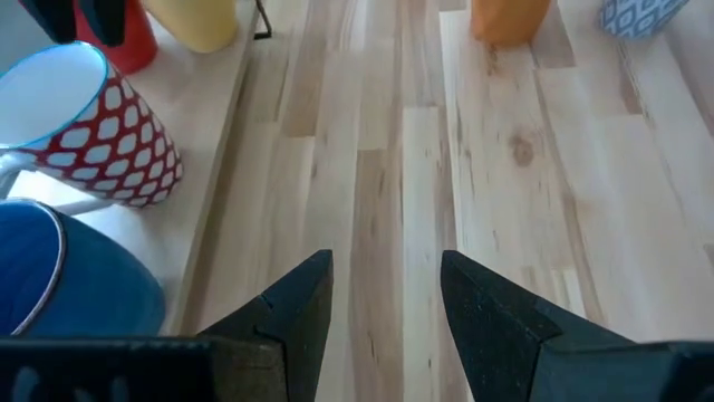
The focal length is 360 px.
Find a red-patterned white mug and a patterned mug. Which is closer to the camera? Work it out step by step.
Red-patterned white mug: pixel (83, 133), depth ≈ 21.4 cm
Patterned mug: pixel (633, 18), depth ≈ 35.2 cm
Comparison: 21.4 < 35.2
Closer: red-patterned white mug
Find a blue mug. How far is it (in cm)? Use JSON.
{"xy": [80, 290], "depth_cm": 17.7}
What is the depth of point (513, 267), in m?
0.283
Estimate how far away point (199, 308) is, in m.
0.301
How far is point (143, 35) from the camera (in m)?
0.361
